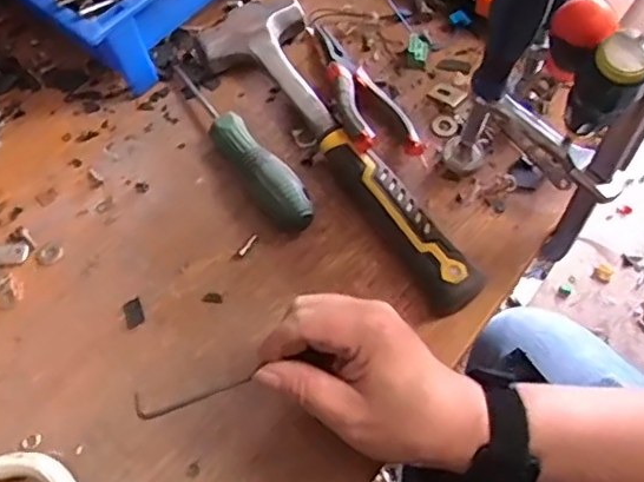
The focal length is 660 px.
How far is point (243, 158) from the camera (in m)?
0.488
